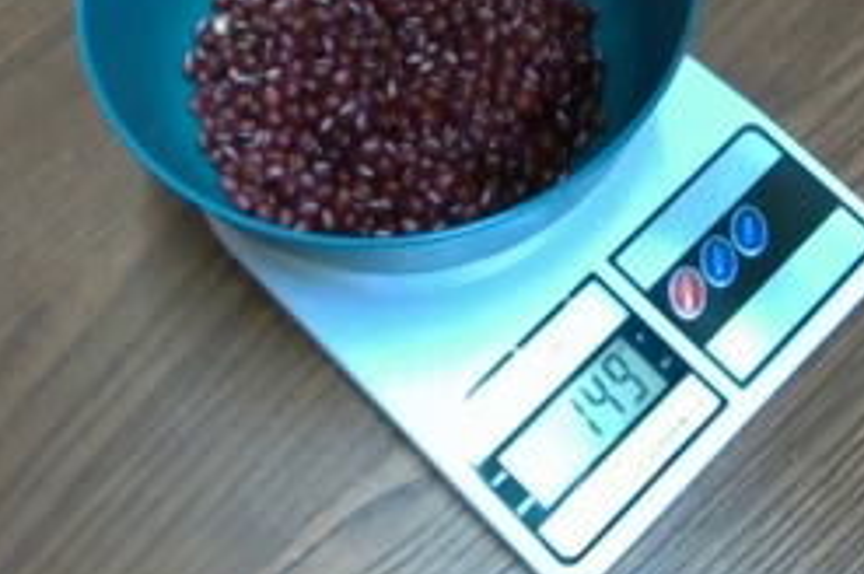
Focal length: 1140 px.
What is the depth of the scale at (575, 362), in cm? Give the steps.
Physical size ≈ 15.0 cm
Edges: (388, 419), (722, 85)
Size in pixels = √((722 - 388)² + (419 - 85)²) = 472 px
Distance from the camera = focal length · physical size / size in pixels = 1140 · 15.0 / 472 = 36.2 cm
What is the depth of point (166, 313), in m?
0.371
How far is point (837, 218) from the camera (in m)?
0.353
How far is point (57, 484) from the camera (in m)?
0.349
